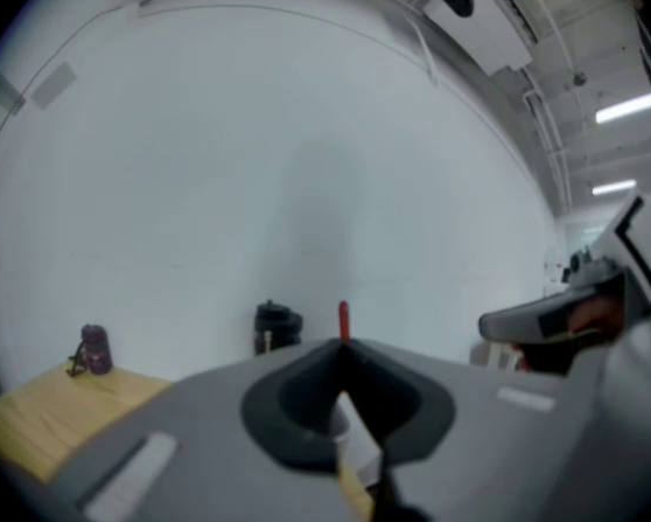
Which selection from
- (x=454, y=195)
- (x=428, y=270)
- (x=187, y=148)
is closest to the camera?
(x=187, y=148)

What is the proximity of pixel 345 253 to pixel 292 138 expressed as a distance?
1.005 feet

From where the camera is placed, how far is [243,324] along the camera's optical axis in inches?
12.87

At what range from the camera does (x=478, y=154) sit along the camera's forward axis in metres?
0.677

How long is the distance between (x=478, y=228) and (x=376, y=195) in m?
0.567

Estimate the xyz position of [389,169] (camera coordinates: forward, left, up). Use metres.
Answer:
(0.450, -0.181, 0.263)

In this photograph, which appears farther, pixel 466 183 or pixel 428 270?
pixel 466 183

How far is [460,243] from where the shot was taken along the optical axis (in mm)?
548

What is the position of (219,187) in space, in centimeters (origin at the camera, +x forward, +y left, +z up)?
(31.7, 21.8, 14.8)

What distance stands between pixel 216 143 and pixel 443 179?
2.369 feet

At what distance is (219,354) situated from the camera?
0.309 m

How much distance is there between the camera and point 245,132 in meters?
0.331

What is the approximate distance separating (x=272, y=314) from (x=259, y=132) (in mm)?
395

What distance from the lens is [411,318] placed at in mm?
458

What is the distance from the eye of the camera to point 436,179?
1.709 ft

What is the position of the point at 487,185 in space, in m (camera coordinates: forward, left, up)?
(0.675, -0.861, 0.403)

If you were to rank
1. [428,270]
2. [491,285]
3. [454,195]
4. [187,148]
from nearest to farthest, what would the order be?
[187,148] < [428,270] < [454,195] < [491,285]

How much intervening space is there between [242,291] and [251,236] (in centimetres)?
10.9

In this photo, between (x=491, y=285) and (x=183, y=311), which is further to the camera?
(x=491, y=285)

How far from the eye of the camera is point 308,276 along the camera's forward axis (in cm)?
37.1

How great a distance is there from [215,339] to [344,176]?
1.510 ft

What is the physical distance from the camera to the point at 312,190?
0.378 meters
